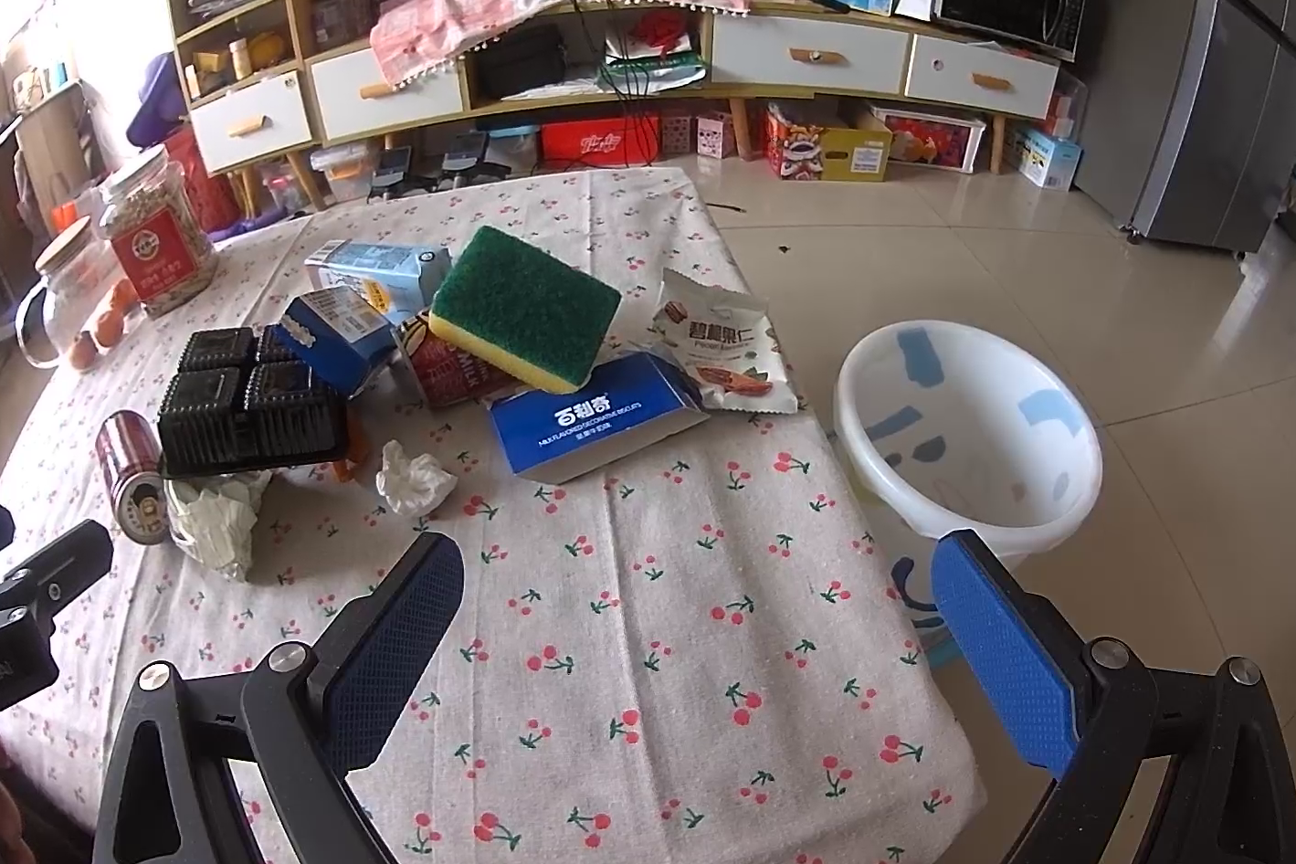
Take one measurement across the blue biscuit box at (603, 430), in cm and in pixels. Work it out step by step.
Actual span ≈ 4.2 cm
Edges: (586, 384), (614, 460)
Apparent span = √((614 - 586)² + (460 - 384)²) = 81 px
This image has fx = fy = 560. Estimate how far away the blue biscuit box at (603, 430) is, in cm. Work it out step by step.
Depth = focal length × actual span / apparent span = 560 × 4.2 / 81 = 29.0 cm
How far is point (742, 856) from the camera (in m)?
0.144
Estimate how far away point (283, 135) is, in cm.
98.2
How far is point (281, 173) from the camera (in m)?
1.110
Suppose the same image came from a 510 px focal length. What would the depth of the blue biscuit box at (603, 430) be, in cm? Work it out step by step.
Depth = focal length × actual span / apparent span = 510 × 4.2 / 81 = 26.4 cm
